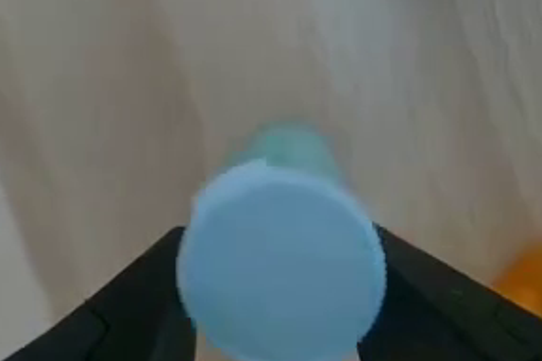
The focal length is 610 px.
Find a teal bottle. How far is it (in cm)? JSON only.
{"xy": [282, 257], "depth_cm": 7.9}
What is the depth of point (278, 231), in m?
0.079
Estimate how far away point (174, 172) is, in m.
0.135
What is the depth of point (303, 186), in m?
0.079
